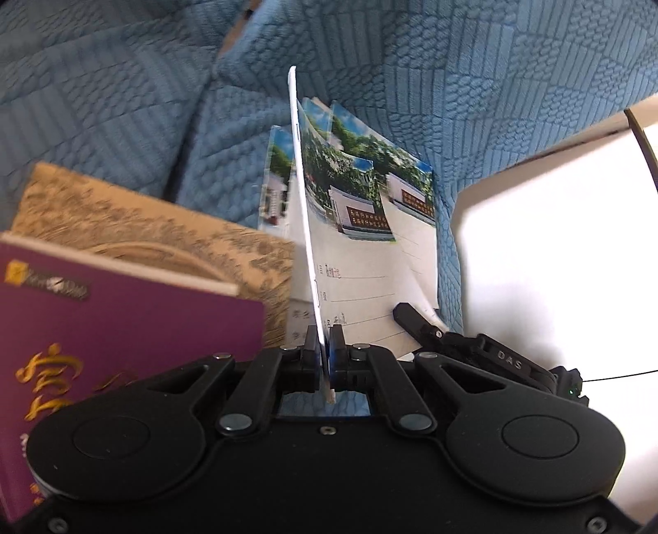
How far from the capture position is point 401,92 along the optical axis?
0.299 meters

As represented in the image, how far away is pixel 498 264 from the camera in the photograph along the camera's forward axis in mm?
466

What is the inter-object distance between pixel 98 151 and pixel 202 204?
0.091 metres

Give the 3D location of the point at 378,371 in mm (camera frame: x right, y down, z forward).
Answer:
(16, 32, 86)

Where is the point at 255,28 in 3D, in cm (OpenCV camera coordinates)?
(-6.0, -20.0, 20.8)

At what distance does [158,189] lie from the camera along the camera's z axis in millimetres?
200

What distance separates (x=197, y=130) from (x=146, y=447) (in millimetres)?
247

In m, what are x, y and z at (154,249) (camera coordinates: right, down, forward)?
(-0.110, -0.007, 0.181)

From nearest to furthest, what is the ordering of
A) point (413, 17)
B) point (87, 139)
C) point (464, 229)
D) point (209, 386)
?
1. point (209, 386)
2. point (87, 139)
3. point (413, 17)
4. point (464, 229)

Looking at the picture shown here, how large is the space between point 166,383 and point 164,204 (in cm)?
15.1

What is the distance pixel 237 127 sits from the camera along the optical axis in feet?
0.824

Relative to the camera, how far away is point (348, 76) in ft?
0.918

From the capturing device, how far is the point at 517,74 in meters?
0.241

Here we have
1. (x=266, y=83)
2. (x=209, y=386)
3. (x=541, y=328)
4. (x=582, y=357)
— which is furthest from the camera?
(x=541, y=328)

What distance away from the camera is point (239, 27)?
22.1cm

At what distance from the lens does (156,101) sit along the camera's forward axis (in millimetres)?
198

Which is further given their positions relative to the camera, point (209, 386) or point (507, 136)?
point (507, 136)

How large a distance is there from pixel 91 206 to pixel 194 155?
0.323 feet

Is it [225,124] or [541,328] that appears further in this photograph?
[541,328]

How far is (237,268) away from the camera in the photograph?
215mm

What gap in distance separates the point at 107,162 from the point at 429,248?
349 mm

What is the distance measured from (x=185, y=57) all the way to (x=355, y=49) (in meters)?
0.158

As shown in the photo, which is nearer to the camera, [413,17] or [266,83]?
[413,17]
